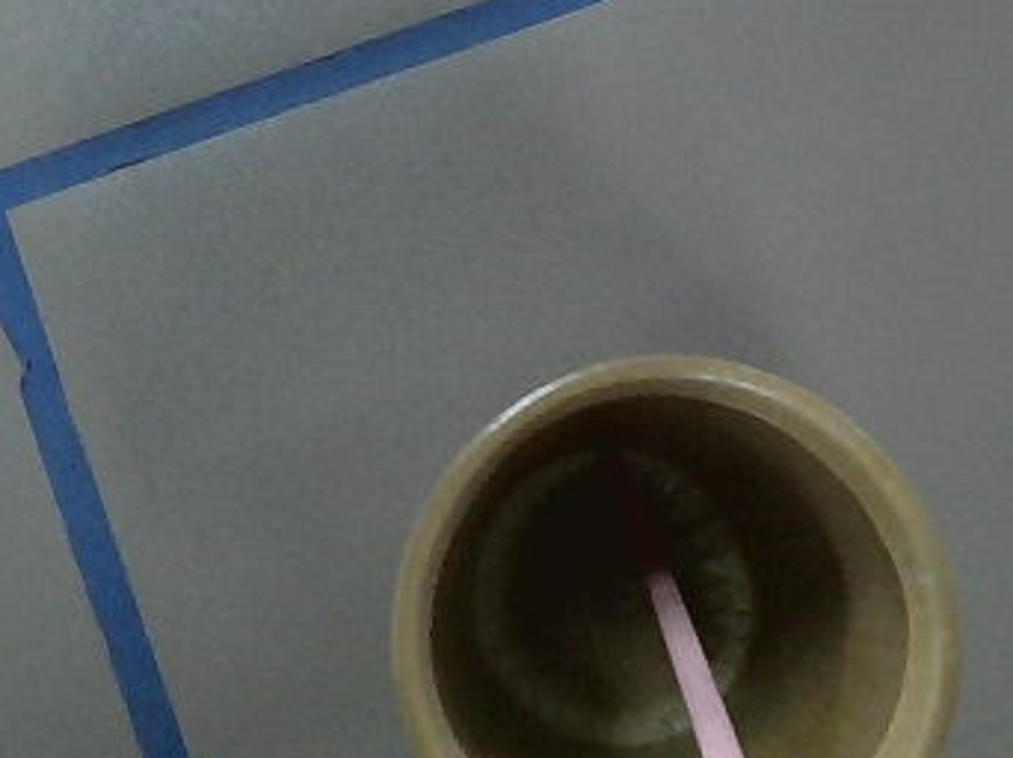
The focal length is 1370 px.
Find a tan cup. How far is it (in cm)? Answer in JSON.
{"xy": [543, 709], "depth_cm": 29.3}
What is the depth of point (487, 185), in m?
0.34
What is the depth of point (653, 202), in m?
0.34
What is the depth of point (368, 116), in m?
0.34
